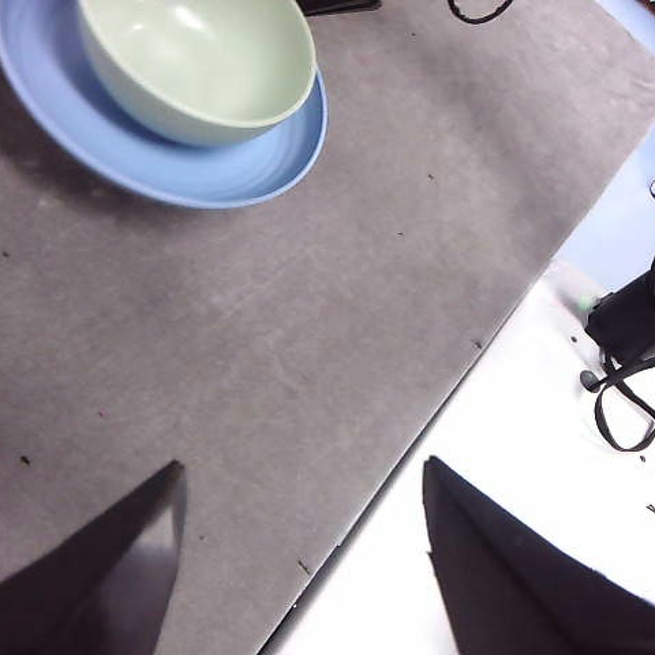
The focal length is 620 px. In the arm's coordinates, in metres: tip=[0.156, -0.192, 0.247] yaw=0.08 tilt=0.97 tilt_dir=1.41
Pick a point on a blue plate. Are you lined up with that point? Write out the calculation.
Blue plate: pixel (37, 37)
Going straight down, the gripper lands at: (154, 626)
Offset right in the picture ≈ -0.122 m
Offset up in the picture ≈ 0.320 m
Picture right, in the arm's axes = (cos(yaw), sin(yaw)) = (cos(0.08), sin(0.08)) = (0.997, 0.080)
Picture up, in the arm's axes = (-sin(yaw), cos(yaw)) = (-0.080, 0.997)
Move = offset right × picture right + offset up × picture up = -0.122 × (0.997, 0.080) + 0.320 × (-0.080, 0.997) = (-0.147, 0.309) m
Target = tip + move = (0.156, -0.192) + (-0.147, 0.309) = (0.009, 0.117) m
Length of the move = √((-0.147)² + 0.309²) = 0.342 m
Lined up (within 0.02 m)? 0.342 ≥ 0.02, so no
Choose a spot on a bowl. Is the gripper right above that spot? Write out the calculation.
Bowl: pixel (206, 71)
Going straight down, the gripper lands at: (154, 626)
Offset right in the picture ≈ -0.015 m, after correcting for the viewing angle (in raw pixels, the point is right of the landing spot)
Offset up in the picture ≈ 0.365 m
Picture right, in the arm's axes = (cos(yaw), sin(yaw)) = (cos(0.08), sin(0.08)) = (0.997, 0.080)
Picture up, in the arm's axes = (-sin(yaw), cos(yaw)) = (-0.080, 0.997)
Move = offset right × picture right + offset up × picture up = -0.015 × (0.997, 0.080) + 0.365 × (-0.080, 0.997) = (-0.044, 0.363) m
Target = tip + move = (0.156, -0.192) + (-0.044, 0.363) = (0.112, 0.171) m
Length of the move = √((-0.044)² + 0.363²) = 0.366 m
Lined up (within 0.02 m)? 0.366 ≥ 0.02, so no
